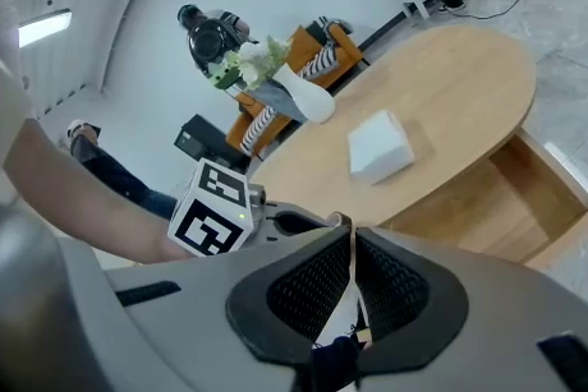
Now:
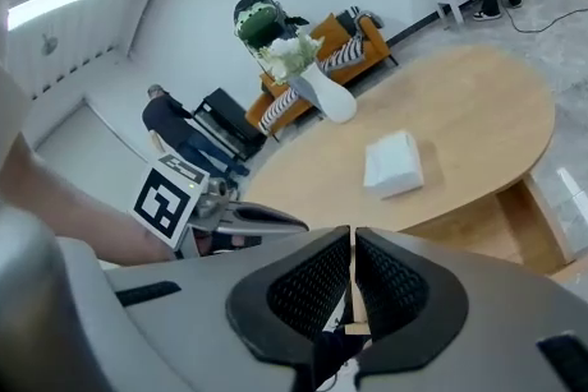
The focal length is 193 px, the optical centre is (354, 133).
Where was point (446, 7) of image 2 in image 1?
[411, 5]
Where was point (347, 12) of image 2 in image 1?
[315, 22]
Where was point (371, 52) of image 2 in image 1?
[344, 58]
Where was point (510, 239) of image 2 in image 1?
[518, 202]
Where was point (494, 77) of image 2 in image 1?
[466, 48]
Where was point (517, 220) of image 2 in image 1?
[520, 181]
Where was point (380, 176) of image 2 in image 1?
[367, 159]
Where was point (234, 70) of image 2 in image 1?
[209, 96]
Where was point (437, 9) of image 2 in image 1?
[403, 9]
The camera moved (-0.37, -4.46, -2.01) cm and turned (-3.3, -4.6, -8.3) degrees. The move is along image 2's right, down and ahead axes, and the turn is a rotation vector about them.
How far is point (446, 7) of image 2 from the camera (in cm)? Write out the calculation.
Same point in image 1: (411, 5)
Lens distortion: too large to triangulate
Depth by eye ~ 185.1 cm
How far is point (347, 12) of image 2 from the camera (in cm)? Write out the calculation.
Same point in image 1: (315, 22)
Lens distortion: too large to triangulate
Depth by eye ~ 188.8 cm
